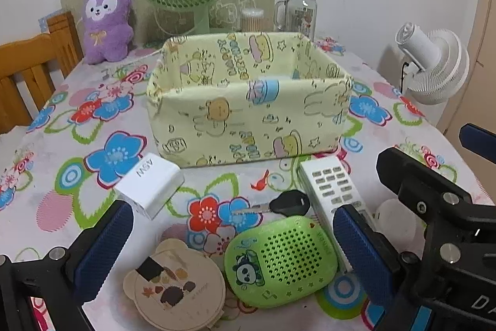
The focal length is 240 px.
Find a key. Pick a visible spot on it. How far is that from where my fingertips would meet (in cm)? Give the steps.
Where the fingertips would meet: pixel (230, 197), depth ≈ 13.1 cm
Key: pixel (288, 203), depth ≈ 22.1 cm
Ahead = object depth - fingertip depth = 22.1 - 13.1 = 9.0 cm
Right of the fingertips ≈ 5.5 cm
Down from the fingertips ≈ 3.2 cm
Total distance = √(ahead² + right² + down²) = √(9.0² + 5.5² + 3.2²) = 11.0 cm
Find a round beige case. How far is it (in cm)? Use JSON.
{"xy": [175, 293], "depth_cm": 15.2}
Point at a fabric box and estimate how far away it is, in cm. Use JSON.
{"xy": [249, 103], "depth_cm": 20.6}
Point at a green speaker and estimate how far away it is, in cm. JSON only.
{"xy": [282, 262], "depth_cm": 17.2}
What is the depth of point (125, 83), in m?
0.425
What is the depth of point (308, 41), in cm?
29.9
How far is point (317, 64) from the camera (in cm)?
27.5
